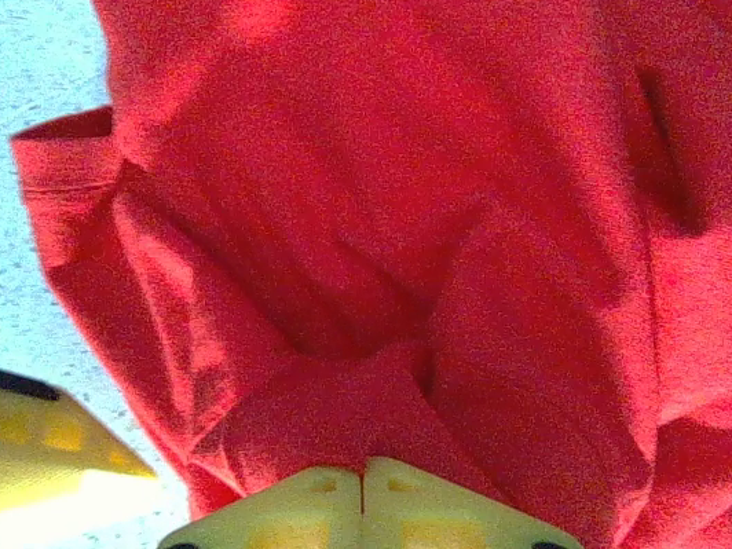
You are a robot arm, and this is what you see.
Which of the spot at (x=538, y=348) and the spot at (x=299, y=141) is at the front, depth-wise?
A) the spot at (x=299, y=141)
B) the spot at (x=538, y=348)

B) the spot at (x=538, y=348)

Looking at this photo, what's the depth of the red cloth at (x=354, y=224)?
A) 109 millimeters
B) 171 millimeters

B) 171 millimeters

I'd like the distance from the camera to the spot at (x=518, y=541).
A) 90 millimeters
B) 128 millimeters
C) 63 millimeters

C) 63 millimeters

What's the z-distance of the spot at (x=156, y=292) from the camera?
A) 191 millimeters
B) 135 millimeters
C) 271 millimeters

A) 191 millimeters

